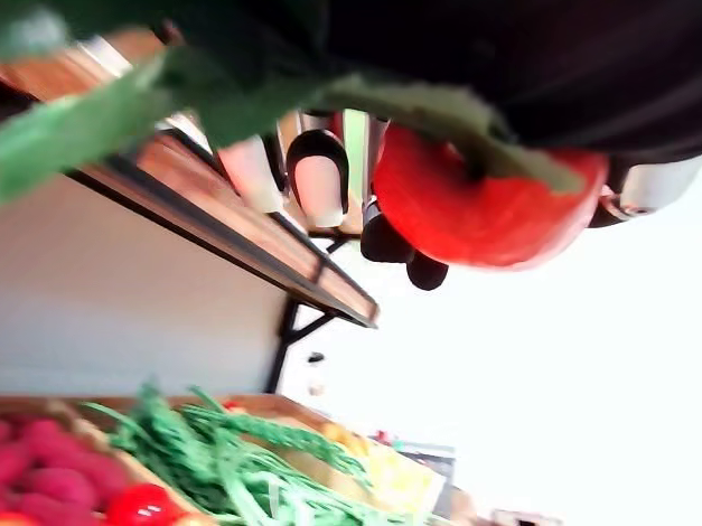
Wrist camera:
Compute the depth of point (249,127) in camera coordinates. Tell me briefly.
The depth is 3.2in.
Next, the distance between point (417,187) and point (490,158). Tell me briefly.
Roughly 0.8in in a straight line.
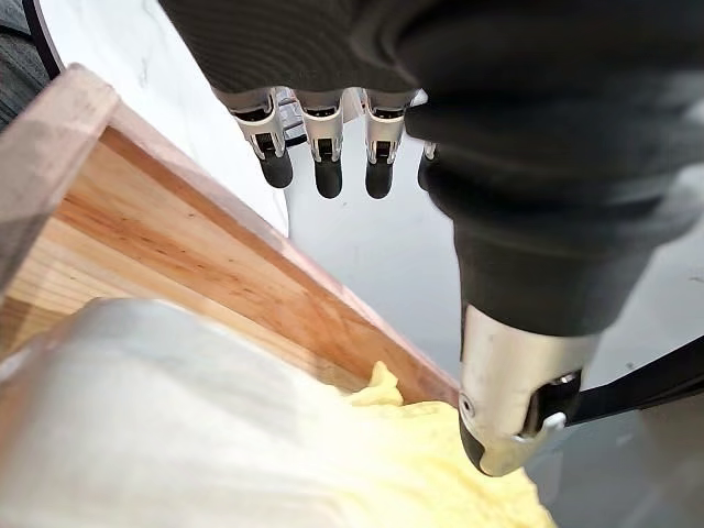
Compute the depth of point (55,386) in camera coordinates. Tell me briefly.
The depth is 4.0in.
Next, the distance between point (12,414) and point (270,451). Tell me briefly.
Roughly 3.3in in a straight line.
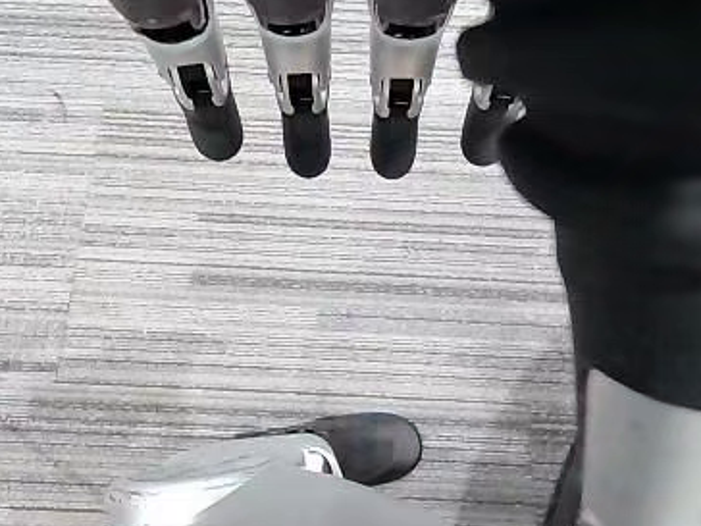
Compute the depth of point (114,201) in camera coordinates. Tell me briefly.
The depth is 25.8in.
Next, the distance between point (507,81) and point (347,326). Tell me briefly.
Roughly 21.5in in a straight line.
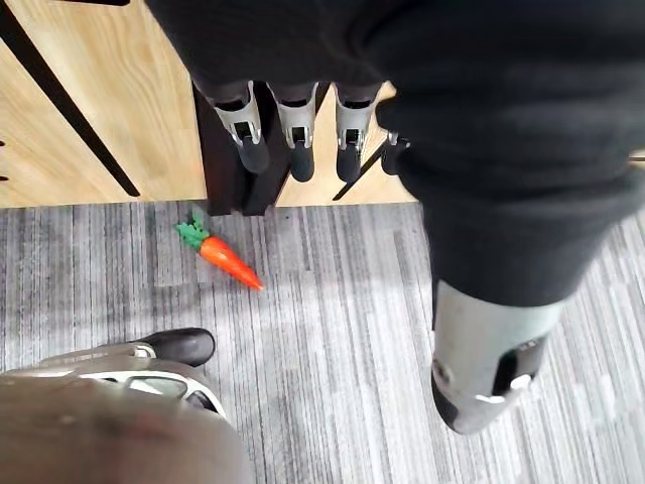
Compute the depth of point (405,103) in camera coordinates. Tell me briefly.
The depth is 2.5in.
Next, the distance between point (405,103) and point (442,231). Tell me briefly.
Roughly 1.2in in a straight line.
